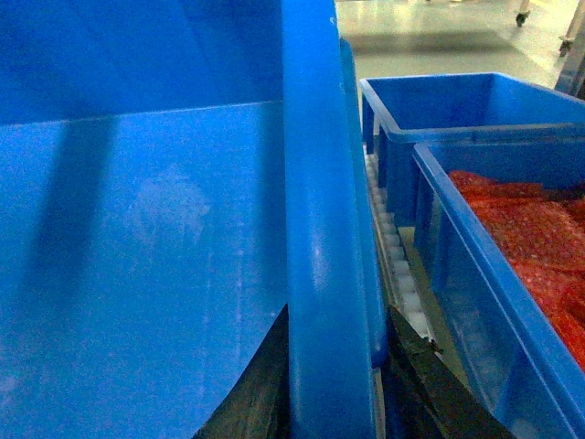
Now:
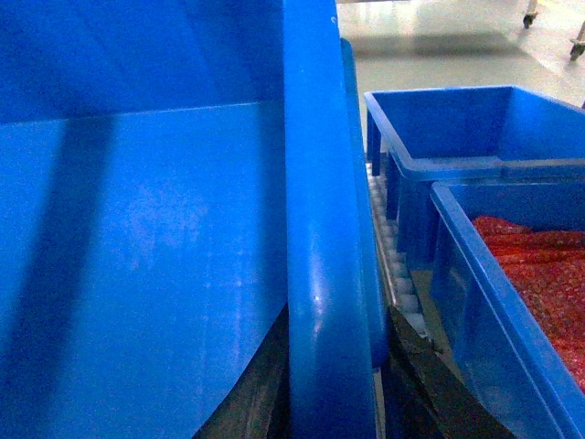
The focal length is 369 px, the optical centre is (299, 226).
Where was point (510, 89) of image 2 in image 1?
[493, 75]
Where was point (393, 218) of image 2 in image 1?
[384, 184]
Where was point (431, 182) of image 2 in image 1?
[414, 143]
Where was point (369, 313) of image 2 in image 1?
on the gripper
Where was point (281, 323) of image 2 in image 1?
on the gripper
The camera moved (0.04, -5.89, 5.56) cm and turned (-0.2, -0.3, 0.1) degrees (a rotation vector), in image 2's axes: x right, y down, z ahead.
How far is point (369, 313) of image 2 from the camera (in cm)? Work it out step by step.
In image 1: it moves with the camera, so can't triangulate
Depth by eye ≈ 7.9 cm
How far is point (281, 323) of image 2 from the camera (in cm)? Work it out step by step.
In image 1: it moves with the camera, so can't triangulate
Depth by eye ≈ 8.1 cm
